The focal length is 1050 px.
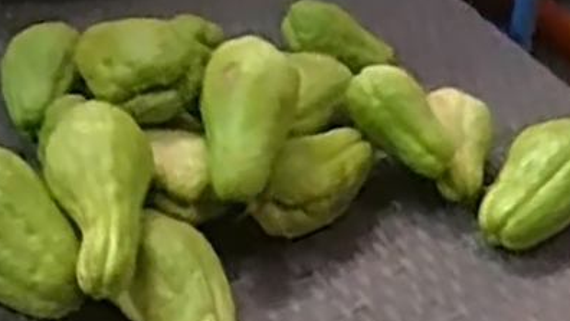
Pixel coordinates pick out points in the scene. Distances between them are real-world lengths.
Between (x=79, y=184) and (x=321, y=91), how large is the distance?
24.3 centimetres

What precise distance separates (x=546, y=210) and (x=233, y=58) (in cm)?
26.7

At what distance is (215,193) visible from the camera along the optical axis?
2.573 feet

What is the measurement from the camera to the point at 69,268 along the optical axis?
702mm

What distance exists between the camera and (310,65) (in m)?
0.89

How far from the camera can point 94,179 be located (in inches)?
27.98

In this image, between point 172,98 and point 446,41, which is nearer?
point 172,98

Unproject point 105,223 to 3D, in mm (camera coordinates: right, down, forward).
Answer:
(-116, 41, 681)

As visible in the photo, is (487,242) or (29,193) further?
(487,242)

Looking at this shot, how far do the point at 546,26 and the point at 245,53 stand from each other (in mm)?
889

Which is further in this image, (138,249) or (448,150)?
(448,150)

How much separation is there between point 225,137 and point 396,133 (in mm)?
144

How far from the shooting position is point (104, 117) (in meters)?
0.73

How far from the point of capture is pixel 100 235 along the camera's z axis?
0.68 metres

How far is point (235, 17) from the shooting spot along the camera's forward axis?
1.16 meters

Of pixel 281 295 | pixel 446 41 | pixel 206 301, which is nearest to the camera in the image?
pixel 206 301

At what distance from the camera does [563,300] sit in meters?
0.80

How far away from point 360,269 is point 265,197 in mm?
94

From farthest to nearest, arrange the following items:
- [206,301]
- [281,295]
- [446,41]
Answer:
[446,41]
[281,295]
[206,301]

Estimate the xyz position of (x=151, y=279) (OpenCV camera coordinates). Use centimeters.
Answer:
(-8.9, 7.9, 70.2)

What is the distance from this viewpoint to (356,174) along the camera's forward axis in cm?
82.5

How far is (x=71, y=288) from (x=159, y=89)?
0.18 meters

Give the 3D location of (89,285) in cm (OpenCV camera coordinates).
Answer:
(-12.4, 7.9, 66.8)
